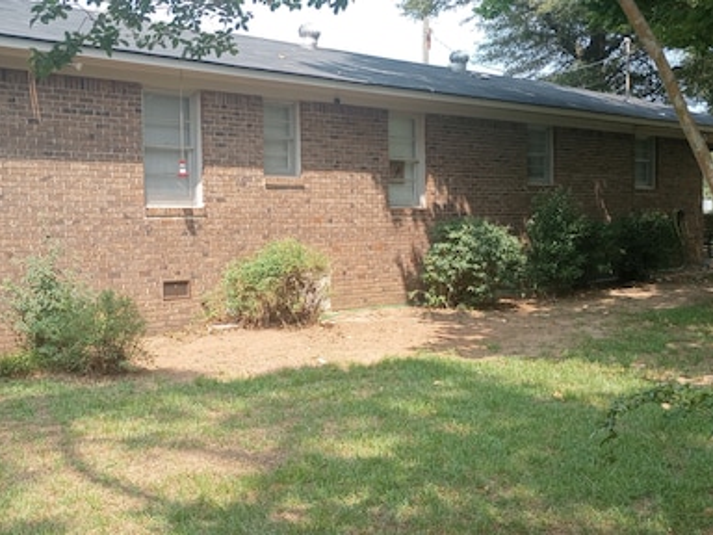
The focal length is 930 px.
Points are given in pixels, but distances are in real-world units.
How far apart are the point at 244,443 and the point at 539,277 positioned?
376 inches

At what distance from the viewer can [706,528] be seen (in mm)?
4513

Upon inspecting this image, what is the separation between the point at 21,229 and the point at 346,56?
26.4 ft

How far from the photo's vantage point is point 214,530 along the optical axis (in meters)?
4.32

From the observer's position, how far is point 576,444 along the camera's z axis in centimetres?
588

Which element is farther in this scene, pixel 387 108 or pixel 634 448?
pixel 387 108

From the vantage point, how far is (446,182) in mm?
15393

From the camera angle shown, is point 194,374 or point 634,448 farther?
point 194,374

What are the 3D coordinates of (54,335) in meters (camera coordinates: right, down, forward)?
(-2.89, 0.65, 8.76)

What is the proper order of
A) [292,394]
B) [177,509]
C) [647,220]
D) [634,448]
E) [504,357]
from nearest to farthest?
[177,509] < [634,448] < [292,394] < [504,357] < [647,220]

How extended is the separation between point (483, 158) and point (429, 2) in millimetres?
14375

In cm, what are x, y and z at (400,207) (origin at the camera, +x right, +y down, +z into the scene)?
(68, -95, 1475)

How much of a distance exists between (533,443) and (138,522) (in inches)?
104

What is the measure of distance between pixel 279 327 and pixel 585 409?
5.47 metres

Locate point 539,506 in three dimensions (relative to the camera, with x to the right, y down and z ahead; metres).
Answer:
(0.91, 1.19, 4.74)

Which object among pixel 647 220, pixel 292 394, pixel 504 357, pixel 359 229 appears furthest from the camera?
pixel 647 220

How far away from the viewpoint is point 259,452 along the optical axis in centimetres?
575

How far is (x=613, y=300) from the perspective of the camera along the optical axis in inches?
598

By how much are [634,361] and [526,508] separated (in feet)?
16.4

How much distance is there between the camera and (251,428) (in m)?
6.43

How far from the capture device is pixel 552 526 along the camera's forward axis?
445 cm

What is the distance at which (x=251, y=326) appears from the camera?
11.7 meters
